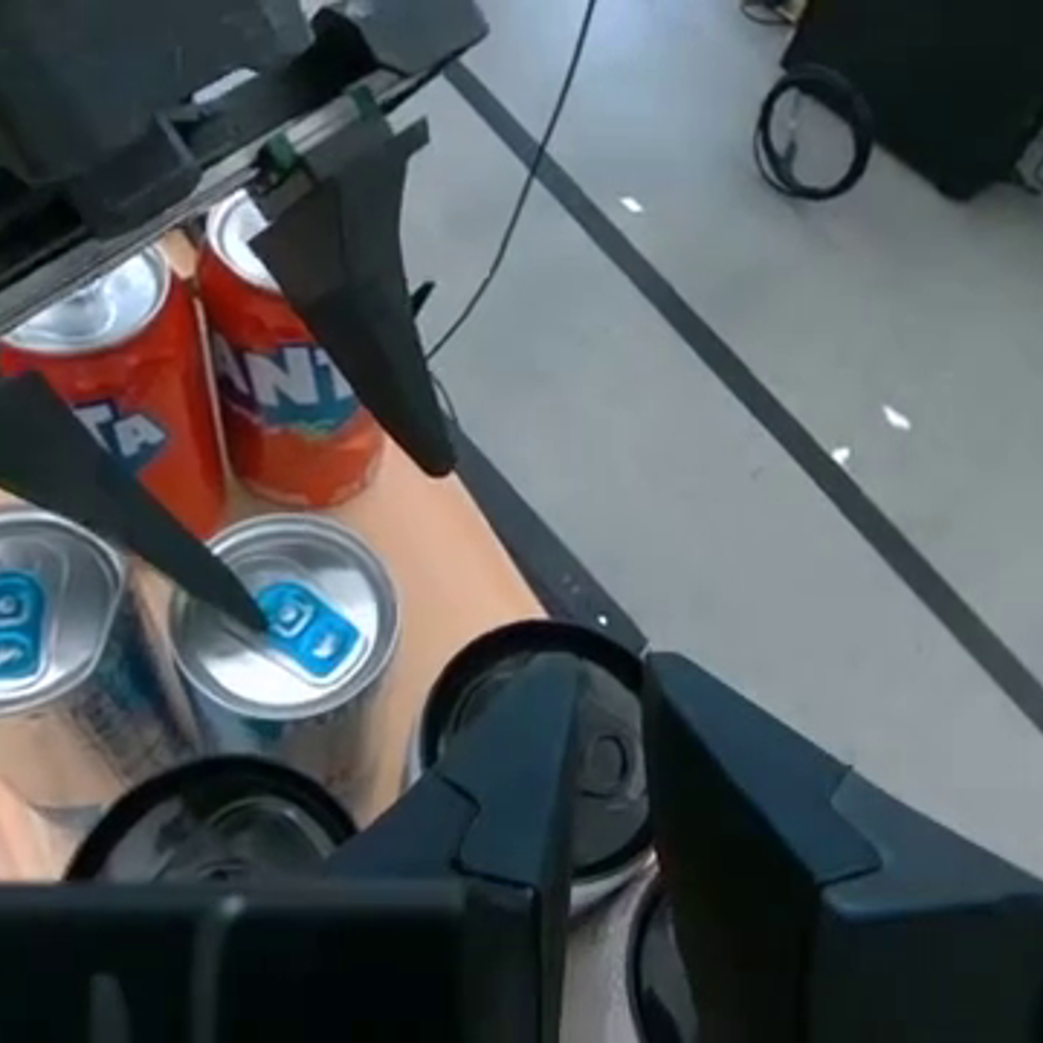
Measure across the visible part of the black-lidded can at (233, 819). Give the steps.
True size ≈ 4.4 cm
Endpoints: (102, 819), (349, 819)
Size in the image = 349 - 102 = 247 px
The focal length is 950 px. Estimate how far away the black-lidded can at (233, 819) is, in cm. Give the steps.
Distance from the camera = focal length · true size / size in the image = 950 · 4.4 / 247 = 16.9 cm
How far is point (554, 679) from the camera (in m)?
0.098
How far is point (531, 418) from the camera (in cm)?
170.1
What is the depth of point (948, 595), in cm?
165.5
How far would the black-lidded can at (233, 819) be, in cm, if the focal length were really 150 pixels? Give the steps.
Distance from the camera = focal length · true size / size in the image = 150 · 4.4 / 247 = 2.7 cm
